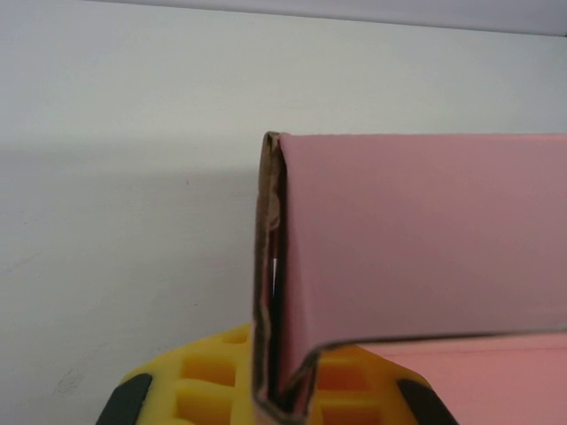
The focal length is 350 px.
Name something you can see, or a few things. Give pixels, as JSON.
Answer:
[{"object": "box", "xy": [425, 230]}]

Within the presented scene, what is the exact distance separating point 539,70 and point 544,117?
0.113 metres

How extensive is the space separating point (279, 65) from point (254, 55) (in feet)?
0.095

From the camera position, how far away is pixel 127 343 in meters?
0.193

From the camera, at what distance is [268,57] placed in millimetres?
369

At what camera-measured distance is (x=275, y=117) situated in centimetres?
31.9

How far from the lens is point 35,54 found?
1.003 feet

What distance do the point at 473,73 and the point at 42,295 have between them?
50.2 centimetres

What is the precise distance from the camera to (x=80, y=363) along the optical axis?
18.4cm

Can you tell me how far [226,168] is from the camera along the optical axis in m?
0.275

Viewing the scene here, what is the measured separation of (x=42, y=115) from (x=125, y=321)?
18.4 cm

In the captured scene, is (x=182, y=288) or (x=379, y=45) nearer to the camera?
(x=182, y=288)

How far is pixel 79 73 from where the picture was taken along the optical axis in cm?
30.3

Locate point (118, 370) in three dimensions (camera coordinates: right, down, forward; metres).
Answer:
(-0.087, 0.085, 0.185)

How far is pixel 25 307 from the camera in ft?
0.634

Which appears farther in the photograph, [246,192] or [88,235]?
[246,192]

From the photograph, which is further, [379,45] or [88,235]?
[379,45]

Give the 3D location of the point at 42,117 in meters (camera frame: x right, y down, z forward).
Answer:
(-0.187, -0.074, 0.269)
